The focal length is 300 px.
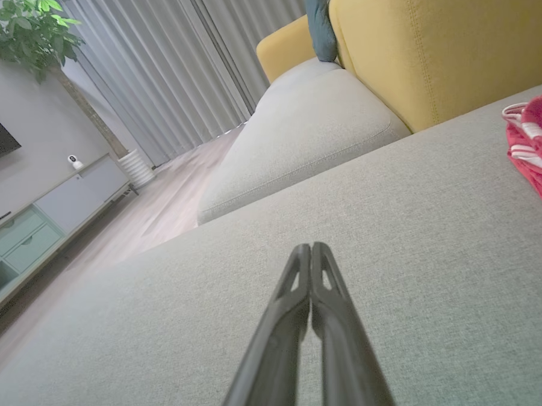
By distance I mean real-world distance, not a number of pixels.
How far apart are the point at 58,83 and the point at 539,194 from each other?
407.1 cm

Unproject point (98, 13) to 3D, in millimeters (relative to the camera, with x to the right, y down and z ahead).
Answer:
(-1843, -2035, 3524)

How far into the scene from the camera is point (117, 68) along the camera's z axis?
3773 mm

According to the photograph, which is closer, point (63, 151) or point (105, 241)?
point (105, 241)

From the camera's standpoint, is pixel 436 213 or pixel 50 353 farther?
pixel 50 353

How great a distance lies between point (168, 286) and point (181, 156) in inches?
150.82

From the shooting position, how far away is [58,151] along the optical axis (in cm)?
300.4

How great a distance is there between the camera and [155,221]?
7.065ft

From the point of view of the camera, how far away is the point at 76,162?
3.088 m

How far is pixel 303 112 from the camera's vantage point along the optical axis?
951 mm

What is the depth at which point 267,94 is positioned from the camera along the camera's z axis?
2075 mm

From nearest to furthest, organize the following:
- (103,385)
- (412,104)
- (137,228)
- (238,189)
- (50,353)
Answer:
(103,385), (50,353), (412,104), (238,189), (137,228)

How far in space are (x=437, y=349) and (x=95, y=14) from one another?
4.445m

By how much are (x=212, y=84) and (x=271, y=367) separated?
399.8cm

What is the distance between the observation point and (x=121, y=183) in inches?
123.47

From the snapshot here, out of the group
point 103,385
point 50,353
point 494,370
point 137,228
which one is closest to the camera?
point 494,370

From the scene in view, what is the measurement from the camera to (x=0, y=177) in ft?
8.048

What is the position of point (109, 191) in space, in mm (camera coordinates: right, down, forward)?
(-1486, -98, 2962)

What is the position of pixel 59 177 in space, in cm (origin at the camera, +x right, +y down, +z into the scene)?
(-188.9, -22.5, 290.5)

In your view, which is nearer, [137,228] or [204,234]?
[204,234]

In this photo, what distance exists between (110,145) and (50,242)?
150.1 centimetres

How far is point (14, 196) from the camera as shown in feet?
8.127

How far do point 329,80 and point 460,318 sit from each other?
1.236 m
